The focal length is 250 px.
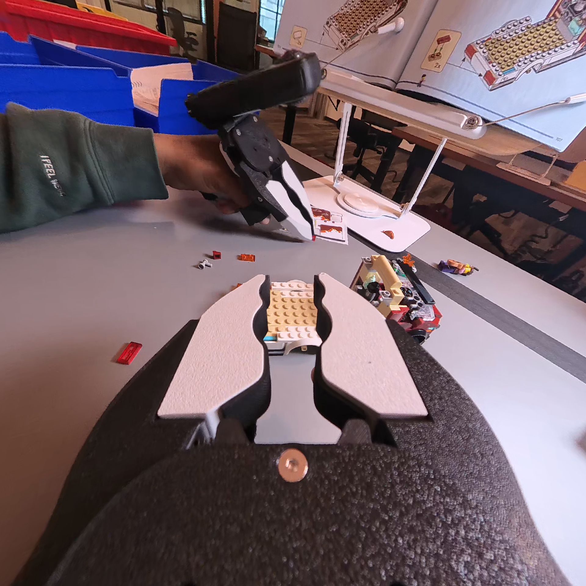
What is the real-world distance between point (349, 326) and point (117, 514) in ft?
0.248

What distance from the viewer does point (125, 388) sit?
6.9cm

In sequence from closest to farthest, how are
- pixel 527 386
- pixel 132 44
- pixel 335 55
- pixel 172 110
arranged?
1. pixel 527 386
2. pixel 335 55
3. pixel 172 110
4. pixel 132 44

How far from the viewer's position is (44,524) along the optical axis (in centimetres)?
11.6

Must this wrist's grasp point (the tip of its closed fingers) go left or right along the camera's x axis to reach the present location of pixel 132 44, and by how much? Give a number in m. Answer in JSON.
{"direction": "left", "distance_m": 0.366}

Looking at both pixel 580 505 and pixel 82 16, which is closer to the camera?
pixel 580 505

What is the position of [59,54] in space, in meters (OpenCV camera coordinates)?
(-0.384, -0.391, 0.403)

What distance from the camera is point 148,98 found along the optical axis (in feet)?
1.685

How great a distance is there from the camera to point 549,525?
15.5 centimetres

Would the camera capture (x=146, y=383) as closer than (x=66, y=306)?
Yes

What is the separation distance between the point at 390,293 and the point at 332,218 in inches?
8.89

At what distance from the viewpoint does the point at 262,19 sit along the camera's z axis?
15.907ft

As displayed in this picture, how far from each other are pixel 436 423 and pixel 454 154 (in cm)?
159.8

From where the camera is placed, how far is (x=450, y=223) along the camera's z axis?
1702 millimetres

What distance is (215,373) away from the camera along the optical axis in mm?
73

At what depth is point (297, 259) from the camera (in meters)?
0.298

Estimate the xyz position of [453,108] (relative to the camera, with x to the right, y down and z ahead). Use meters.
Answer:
(0.169, -0.195, 0.259)

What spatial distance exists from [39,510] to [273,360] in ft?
0.467

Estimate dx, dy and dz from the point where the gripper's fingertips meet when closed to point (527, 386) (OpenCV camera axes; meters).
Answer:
(0.221, 0.096, 0.086)

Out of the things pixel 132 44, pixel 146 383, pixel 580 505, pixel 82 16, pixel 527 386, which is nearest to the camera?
pixel 146 383

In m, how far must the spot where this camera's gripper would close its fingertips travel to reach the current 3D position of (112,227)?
0.246

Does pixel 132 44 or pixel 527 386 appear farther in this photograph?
pixel 132 44

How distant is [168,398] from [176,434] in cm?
1.1

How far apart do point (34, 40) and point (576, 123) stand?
2.470ft

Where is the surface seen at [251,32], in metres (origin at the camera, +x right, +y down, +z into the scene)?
(-0.500, -3.156, 2.975)

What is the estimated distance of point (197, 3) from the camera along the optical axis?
4.722 meters

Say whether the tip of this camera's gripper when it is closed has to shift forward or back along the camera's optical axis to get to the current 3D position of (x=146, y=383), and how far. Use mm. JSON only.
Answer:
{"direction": "back", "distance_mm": 74}
